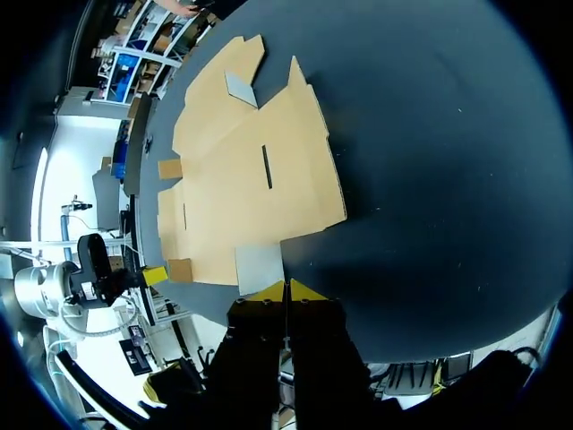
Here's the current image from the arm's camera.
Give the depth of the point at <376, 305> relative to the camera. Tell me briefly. Depth: 109 mm.
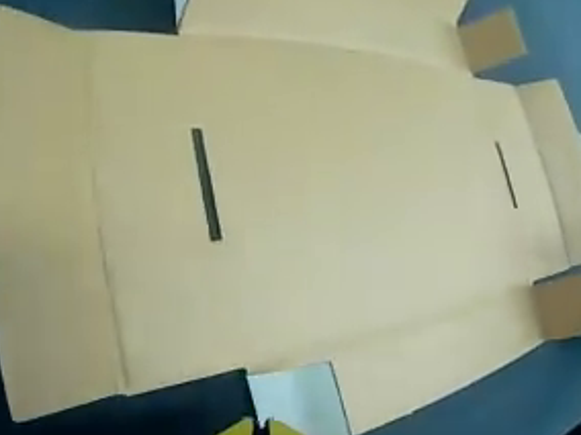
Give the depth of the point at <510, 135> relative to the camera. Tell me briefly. Depth: 266 mm.
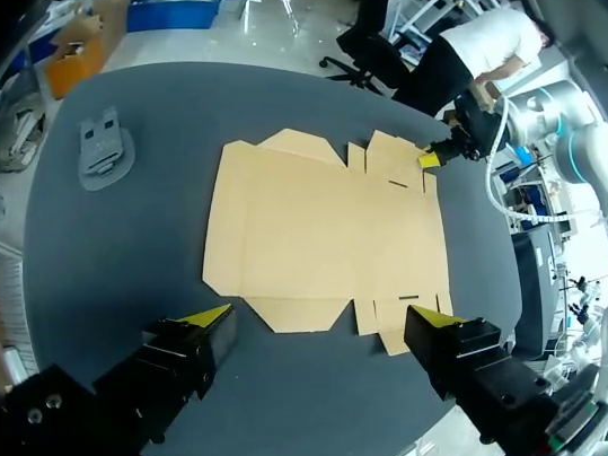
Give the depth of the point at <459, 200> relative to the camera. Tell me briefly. Depth: 485 mm.
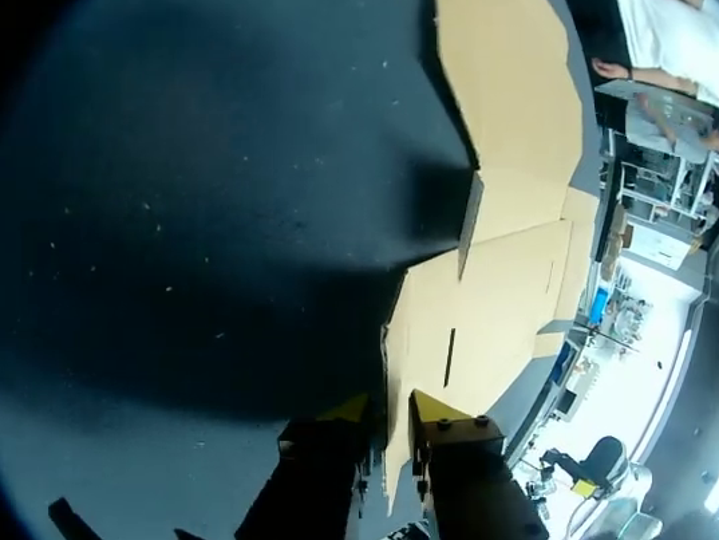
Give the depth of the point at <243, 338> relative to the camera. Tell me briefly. Depth: 76 mm.
